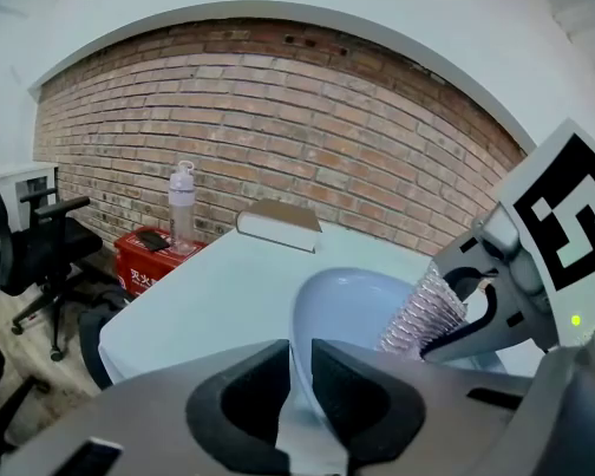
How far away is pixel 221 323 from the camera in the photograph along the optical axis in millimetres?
142

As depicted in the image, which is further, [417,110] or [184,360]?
[417,110]

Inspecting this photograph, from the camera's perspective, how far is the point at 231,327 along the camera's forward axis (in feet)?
0.46

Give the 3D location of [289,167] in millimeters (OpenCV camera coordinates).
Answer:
(-28, -253, 618)

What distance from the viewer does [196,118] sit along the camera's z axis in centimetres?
57.1

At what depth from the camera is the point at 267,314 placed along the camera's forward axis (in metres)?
0.17

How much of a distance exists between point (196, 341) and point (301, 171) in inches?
23.78

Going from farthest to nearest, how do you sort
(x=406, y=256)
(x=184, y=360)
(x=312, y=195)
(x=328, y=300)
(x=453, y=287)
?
1. (x=312, y=195)
2. (x=406, y=256)
3. (x=328, y=300)
4. (x=453, y=287)
5. (x=184, y=360)

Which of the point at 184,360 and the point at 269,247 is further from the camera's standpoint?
the point at 269,247

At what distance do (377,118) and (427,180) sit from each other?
0.31 m

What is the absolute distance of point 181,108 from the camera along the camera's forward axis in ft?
1.83

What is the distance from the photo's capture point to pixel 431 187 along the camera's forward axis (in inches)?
23.83

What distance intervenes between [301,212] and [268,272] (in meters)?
0.24

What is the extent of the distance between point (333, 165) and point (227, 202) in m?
0.42

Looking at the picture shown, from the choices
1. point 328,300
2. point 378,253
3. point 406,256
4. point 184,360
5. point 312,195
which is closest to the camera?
point 184,360

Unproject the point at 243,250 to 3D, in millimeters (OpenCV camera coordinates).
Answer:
(-87, 20, 281)

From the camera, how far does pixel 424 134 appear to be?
549 millimetres

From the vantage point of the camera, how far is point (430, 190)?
61.0cm

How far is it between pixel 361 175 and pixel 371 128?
6.93 inches

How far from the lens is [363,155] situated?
0.59 metres

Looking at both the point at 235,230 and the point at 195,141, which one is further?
the point at 195,141

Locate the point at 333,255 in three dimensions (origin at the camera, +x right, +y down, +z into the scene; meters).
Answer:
(0.076, 0.037, 0.369)

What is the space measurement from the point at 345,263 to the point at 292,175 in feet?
1.35
